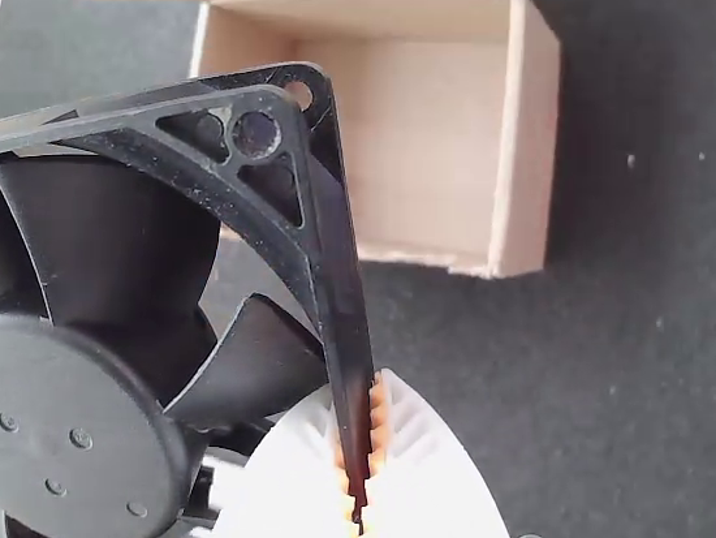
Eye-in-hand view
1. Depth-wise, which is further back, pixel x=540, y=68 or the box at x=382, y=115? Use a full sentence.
Depth comparison of pixel x=540, y=68 and the box at x=382, y=115: the farther is the box at x=382, y=115.
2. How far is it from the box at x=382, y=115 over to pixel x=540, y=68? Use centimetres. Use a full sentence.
The estimated distance from pixel x=540, y=68 to the box at x=382, y=115 is 11.5 centimetres.
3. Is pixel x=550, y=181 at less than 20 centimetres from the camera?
No
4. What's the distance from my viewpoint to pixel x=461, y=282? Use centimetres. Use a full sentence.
The camera sees pixel x=461, y=282 at a depth of 39.0 centimetres.
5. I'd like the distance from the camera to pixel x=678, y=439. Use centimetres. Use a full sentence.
Looking through the camera, pixel x=678, y=439 is about 33.4 centimetres away.
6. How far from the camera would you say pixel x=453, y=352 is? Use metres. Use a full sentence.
From the viewpoint of this photo, pixel x=453, y=352 is 0.392 metres away.
